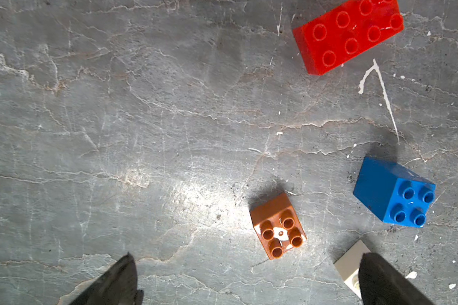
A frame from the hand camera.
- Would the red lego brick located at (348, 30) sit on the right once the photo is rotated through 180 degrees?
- No
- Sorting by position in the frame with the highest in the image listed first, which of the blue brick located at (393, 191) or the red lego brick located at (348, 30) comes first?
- The red lego brick
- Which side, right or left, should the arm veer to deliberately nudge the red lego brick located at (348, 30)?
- Right
